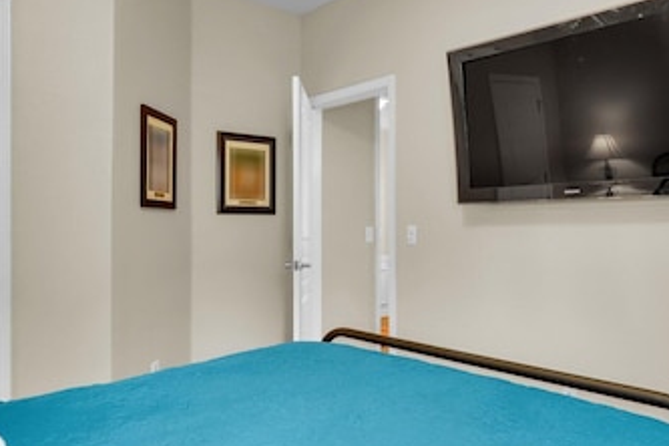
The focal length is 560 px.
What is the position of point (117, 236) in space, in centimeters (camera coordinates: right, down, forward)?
(-103, 6, 284)

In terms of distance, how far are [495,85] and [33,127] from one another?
7.08ft

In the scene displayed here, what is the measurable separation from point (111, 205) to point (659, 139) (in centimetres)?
248

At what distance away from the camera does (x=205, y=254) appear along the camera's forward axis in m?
3.83

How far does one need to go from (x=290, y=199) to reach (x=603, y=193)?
2327mm

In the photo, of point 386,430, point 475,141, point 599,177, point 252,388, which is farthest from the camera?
point 475,141

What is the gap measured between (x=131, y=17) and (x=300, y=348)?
1.97 metres

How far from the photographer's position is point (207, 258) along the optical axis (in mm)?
3832

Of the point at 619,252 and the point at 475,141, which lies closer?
the point at 619,252

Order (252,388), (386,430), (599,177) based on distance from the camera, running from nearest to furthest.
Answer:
(386,430)
(252,388)
(599,177)

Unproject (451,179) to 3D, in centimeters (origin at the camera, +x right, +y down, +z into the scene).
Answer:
(68, -25, 312)

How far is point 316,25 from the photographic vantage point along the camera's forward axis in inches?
160

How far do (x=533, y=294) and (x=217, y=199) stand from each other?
7.15 feet

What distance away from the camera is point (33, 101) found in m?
2.62

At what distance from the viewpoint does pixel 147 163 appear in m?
3.17

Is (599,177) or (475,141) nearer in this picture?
(599,177)

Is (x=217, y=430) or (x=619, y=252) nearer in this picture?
(x=217, y=430)

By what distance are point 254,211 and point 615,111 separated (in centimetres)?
251

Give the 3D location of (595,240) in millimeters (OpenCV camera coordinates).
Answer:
(1216, 79, 2447)

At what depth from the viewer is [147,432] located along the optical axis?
126 cm

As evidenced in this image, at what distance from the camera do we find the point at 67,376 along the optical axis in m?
2.69

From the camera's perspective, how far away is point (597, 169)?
2366 millimetres

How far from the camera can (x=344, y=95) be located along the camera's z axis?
3.78 m
